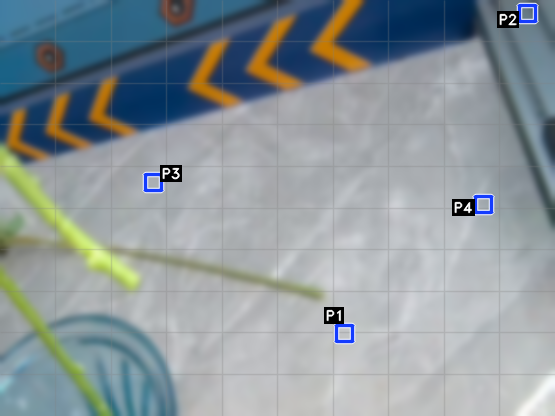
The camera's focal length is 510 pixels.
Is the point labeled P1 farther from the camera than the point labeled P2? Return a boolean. False
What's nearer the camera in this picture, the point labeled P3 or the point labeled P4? point labeled P4
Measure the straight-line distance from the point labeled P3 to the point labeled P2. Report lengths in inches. 17
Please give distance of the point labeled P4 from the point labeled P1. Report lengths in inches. 6
